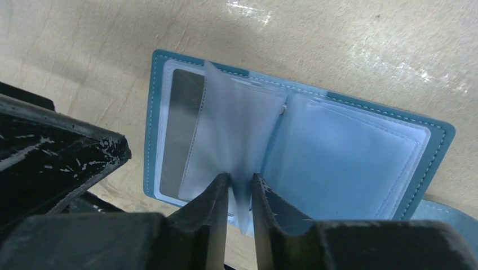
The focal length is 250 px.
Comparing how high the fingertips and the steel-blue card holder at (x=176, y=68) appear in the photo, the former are lower.
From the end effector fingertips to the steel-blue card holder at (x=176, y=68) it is 7.7cm.
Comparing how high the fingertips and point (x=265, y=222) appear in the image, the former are higher.
